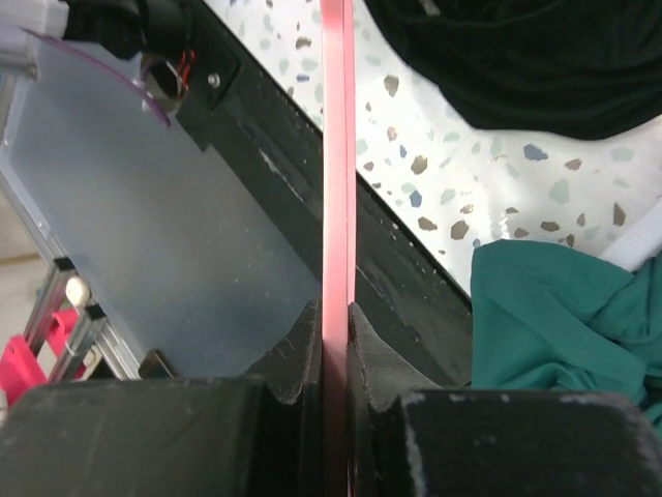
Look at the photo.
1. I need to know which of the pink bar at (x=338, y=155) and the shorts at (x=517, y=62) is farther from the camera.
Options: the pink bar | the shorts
the shorts
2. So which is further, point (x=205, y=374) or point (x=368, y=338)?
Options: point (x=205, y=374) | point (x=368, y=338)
point (x=205, y=374)
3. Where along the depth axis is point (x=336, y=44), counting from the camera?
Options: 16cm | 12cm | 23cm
12cm
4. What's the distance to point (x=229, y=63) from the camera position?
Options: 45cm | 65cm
45cm
